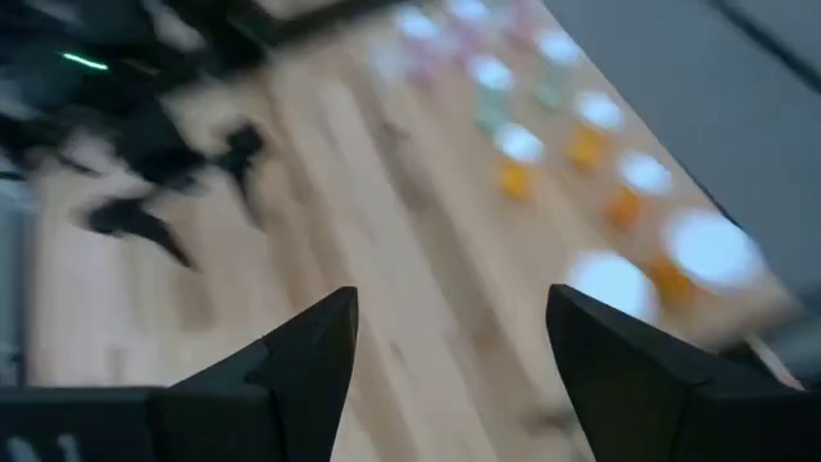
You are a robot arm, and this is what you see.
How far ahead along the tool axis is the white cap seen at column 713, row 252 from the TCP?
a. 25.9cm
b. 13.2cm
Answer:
b
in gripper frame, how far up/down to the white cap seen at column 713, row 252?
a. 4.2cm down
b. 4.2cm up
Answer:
a
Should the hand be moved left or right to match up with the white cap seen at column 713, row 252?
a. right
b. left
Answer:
a
